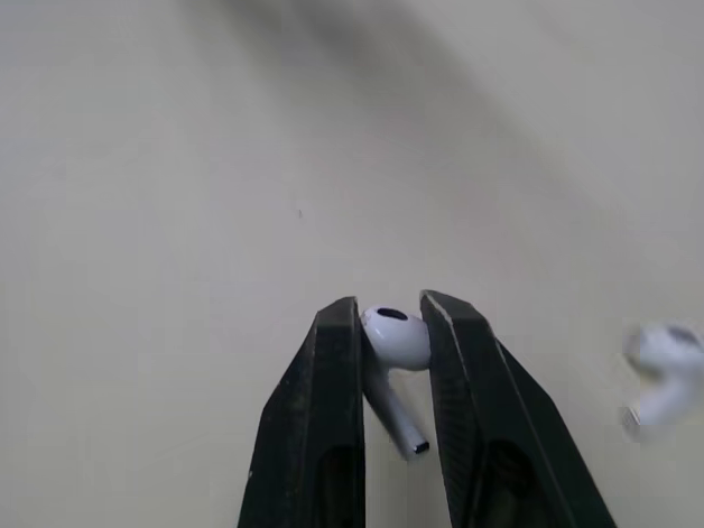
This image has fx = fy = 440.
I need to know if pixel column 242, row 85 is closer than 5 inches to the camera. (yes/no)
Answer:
No
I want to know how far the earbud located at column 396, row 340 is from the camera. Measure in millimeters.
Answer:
86 millimeters
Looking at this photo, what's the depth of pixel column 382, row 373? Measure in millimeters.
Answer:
87 millimeters
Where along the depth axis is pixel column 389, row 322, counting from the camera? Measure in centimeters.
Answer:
8.7 centimeters
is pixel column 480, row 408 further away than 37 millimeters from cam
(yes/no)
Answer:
Yes
